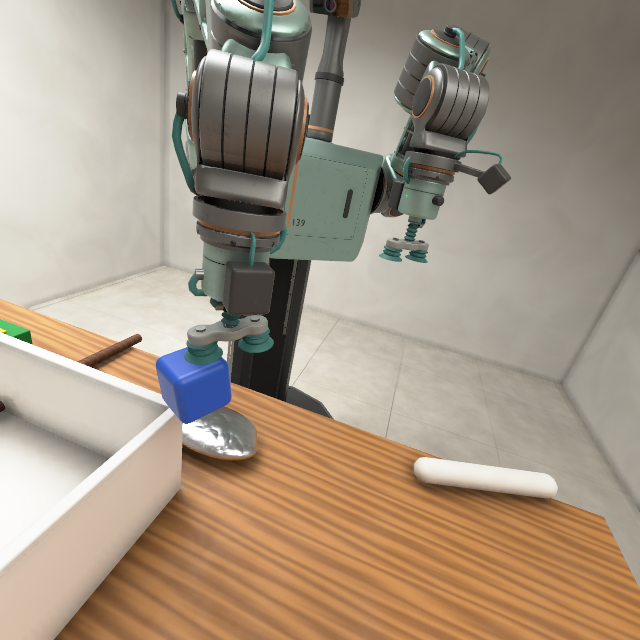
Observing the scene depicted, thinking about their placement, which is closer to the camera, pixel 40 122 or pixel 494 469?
pixel 494 469

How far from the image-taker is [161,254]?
316.8cm

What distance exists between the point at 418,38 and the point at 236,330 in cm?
42.0

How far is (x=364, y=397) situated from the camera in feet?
6.484

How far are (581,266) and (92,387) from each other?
2725 mm

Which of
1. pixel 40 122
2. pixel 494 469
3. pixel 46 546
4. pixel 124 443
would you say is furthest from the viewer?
pixel 40 122

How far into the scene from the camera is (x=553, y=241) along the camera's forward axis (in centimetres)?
226.9

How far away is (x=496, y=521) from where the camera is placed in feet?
1.567

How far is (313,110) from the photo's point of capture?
0.802m

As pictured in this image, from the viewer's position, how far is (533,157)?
214.6cm

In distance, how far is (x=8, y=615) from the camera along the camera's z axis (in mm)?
239

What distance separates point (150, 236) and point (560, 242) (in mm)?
3055

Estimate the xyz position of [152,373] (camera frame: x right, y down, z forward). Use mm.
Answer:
(-295, 94, 623)

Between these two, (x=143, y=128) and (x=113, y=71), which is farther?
(x=143, y=128)

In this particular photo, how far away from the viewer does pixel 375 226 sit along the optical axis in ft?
8.409

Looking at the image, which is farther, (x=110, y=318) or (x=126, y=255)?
(x=126, y=255)

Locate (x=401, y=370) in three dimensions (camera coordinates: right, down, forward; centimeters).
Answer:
(53.6, 33.2, 232.4)

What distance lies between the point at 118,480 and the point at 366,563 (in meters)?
0.277

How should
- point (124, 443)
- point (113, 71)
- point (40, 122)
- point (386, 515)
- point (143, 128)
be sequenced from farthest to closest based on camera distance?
point (143, 128), point (113, 71), point (40, 122), point (386, 515), point (124, 443)

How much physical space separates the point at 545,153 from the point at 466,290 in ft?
3.081

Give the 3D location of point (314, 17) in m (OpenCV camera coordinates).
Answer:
(-0.035, -1.904, 2.225)

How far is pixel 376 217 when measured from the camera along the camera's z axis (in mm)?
2539

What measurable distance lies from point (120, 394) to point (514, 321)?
8.711ft
